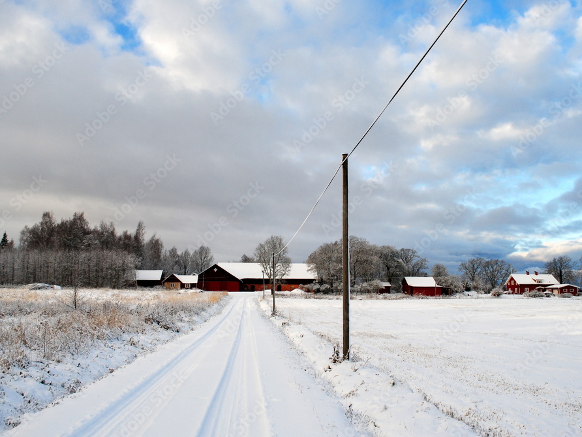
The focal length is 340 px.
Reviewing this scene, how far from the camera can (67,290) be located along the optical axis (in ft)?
129

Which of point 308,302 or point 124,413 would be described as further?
point 308,302

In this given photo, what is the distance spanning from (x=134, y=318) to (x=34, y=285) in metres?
44.2

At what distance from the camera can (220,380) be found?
7927 mm

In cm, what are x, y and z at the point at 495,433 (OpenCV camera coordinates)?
(360, 378, 606)

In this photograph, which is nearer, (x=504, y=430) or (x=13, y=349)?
(x=504, y=430)

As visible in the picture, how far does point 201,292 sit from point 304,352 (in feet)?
167

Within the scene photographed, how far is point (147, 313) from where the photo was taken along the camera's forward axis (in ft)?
55.7

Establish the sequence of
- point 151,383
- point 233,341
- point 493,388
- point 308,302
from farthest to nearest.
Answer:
1. point 308,302
2. point 233,341
3. point 493,388
4. point 151,383

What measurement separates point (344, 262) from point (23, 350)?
8868mm

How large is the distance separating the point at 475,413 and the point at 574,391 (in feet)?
14.8

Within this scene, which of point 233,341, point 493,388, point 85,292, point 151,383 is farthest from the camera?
point 85,292

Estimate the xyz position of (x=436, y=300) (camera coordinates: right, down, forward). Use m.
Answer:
(27.34, 15.40, 64.74)

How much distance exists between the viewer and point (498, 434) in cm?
601

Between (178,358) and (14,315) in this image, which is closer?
(178,358)

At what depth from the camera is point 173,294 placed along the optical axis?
4386 cm

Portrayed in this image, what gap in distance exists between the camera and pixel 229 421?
550 cm

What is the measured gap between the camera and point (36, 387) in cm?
659

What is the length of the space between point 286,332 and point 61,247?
8186cm

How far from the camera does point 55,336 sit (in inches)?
364

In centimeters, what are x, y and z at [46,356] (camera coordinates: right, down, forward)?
(-591, 333, 816)

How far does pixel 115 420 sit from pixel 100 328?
24.0ft

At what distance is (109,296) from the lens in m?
32.1
